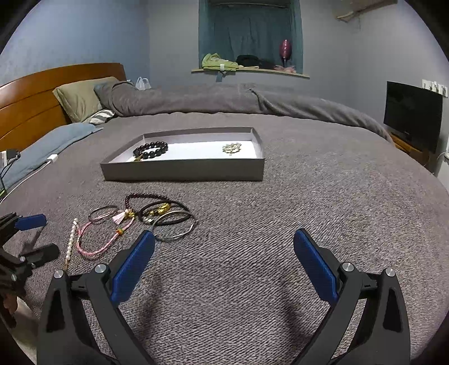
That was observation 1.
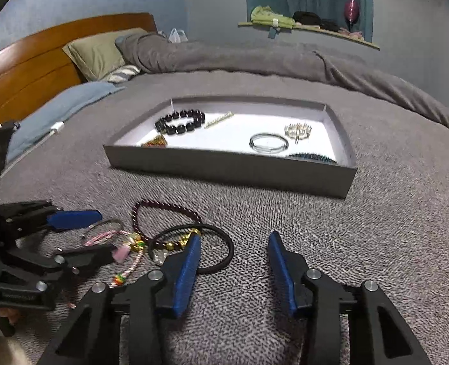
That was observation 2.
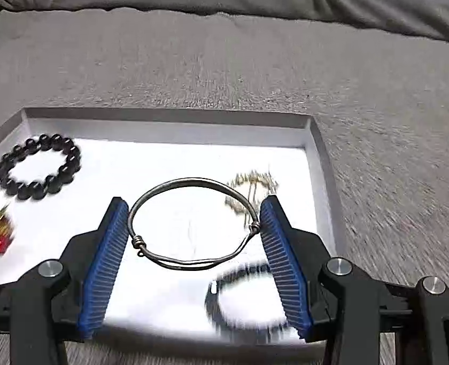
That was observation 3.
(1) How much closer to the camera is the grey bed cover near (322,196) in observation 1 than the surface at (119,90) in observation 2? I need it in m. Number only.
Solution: 0.495
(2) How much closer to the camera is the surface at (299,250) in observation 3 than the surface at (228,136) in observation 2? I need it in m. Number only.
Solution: 0.183
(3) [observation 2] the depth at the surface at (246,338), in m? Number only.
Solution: 0.080
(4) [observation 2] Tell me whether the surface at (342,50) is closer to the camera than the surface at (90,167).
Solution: No
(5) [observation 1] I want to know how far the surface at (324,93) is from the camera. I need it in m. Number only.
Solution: 1.901
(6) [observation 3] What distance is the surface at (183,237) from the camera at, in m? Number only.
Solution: 0.226
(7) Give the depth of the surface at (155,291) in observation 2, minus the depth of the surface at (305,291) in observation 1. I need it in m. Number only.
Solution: -0.036
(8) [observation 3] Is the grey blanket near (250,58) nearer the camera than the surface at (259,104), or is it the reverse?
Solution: surface at (259,104)
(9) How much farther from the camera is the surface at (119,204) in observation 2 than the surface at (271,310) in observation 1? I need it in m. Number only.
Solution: 0.078
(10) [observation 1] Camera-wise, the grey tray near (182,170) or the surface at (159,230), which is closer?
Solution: surface at (159,230)
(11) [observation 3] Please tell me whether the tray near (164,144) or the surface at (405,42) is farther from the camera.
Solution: surface at (405,42)
